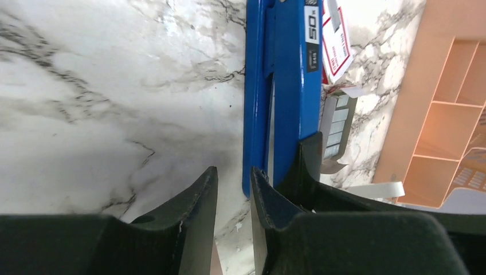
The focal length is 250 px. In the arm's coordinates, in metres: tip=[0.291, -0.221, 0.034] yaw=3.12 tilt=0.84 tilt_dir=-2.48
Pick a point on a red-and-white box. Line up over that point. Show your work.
Red-and-white box: pixel (336, 45)
Where the gripper would land: (211, 158)
Gap right in the picture ~ 0.107 m
Gap up in the picture ~ 0.069 m
Picture right, in the arm's axes = (cos(yaw), sin(yaw)) = (cos(3.12), sin(3.12)) = (-1.000, 0.022)
Picture up, in the arm's axes = (-sin(yaw), cos(yaw)) = (-0.022, -1.000)
Move = gap right * picture right + gap up * picture up = 0.107 * (-1.000, 0.022) + 0.069 * (-0.022, -1.000) = (-0.109, -0.067) m
New position = tip + move = (0.291, -0.221) + (-0.109, -0.067) = (0.182, -0.288) m
Length of the move = sqrt((-0.109)**2 + (-0.067)**2) = 0.128 m
Lined up before moving (within 0.02 m)? 0.128 >= 0.02, so no
